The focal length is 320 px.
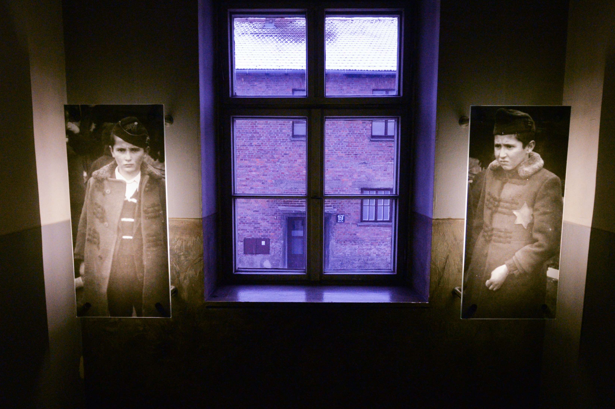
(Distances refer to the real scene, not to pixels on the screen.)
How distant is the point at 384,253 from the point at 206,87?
4.69 feet

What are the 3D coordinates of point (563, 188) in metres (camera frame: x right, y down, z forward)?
(1.24, -0.08, 1.52)

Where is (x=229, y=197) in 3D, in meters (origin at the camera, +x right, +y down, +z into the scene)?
(-0.47, -0.04, 1.99)

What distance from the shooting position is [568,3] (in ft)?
5.25

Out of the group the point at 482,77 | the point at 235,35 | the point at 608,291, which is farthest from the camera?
the point at 235,35

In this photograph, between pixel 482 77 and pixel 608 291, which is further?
pixel 482 77

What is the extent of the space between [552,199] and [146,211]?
6.44ft

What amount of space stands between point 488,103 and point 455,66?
256 millimetres

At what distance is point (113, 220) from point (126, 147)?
36 centimetres

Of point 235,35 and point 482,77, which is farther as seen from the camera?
point 235,35

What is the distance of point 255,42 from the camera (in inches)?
76.1

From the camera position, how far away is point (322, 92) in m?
1.91

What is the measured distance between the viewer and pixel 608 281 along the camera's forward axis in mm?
1380

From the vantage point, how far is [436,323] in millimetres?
1727

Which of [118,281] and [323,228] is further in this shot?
[323,228]

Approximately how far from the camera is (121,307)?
1656 millimetres

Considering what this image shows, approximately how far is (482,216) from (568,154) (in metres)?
0.55

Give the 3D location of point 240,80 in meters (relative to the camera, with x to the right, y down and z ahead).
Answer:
(-0.41, -0.76, 1.95)

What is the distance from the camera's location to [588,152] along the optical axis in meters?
1.47

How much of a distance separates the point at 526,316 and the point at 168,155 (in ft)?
6.65

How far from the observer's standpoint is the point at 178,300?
5.76ft

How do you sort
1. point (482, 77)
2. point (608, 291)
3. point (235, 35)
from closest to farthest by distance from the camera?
point (608, 291)
point (482, 77)
point (235, 35)

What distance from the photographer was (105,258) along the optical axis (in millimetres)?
1621
